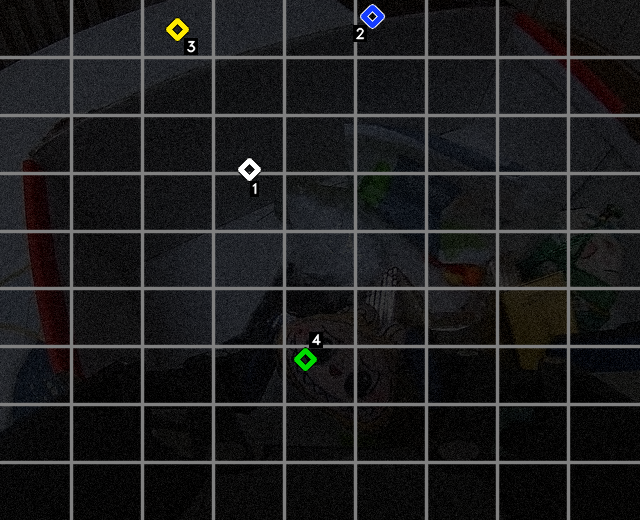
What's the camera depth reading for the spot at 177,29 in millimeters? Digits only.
339

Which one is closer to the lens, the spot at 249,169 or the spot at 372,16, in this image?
spot at 249,169

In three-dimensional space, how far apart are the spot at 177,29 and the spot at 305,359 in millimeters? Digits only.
366

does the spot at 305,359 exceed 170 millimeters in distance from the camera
no

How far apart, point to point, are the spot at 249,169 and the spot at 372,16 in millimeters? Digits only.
1861

